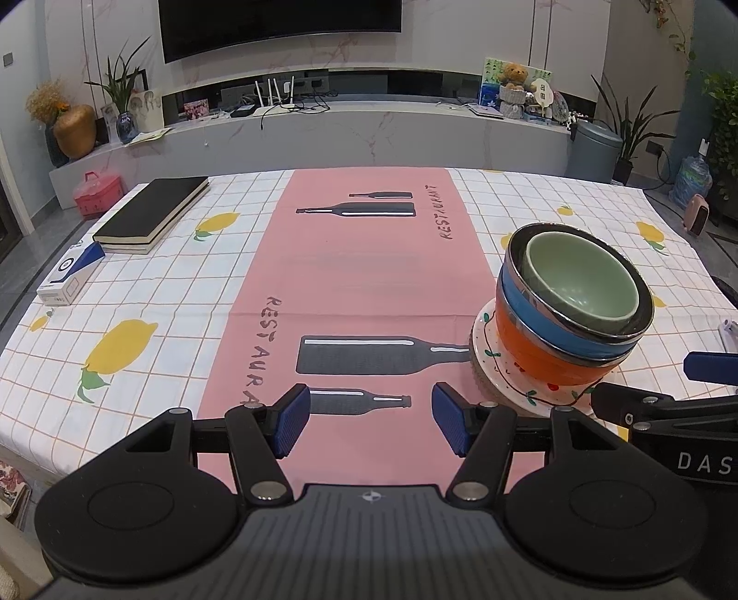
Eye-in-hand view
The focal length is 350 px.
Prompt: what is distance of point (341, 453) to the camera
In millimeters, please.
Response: I'd estimate 239 mm.

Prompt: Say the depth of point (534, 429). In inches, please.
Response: Maybe 3.4 in.

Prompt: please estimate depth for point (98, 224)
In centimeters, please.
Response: 50.4 cm or so.

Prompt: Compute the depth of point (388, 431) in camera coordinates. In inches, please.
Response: 9.9 in from the camera.

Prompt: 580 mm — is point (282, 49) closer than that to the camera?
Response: nope

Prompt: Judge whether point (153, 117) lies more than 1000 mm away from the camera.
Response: yep

